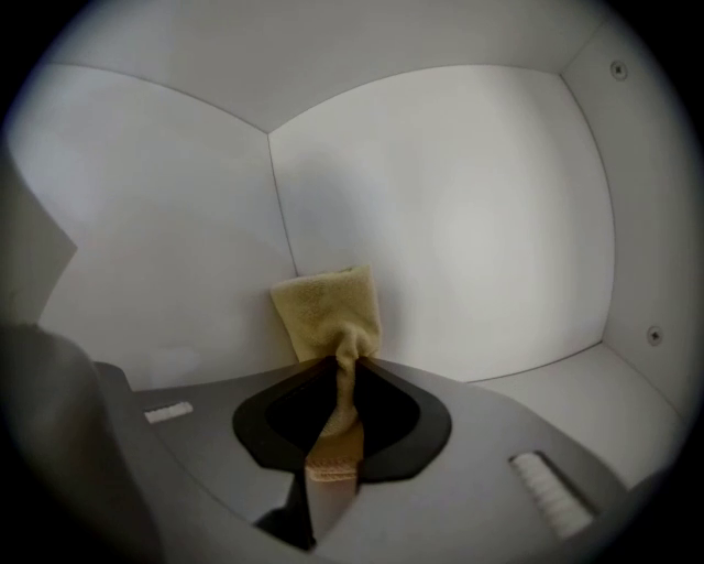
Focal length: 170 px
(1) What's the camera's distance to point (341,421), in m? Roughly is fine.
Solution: 0.09 meters
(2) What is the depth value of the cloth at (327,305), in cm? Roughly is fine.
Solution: 11 centimeters
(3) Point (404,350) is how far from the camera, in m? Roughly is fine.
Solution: 0.12 meters
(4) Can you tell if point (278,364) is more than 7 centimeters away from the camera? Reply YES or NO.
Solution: YES
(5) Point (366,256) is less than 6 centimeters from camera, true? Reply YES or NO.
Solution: NO
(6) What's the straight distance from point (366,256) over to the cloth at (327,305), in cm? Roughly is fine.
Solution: 4 centimeters
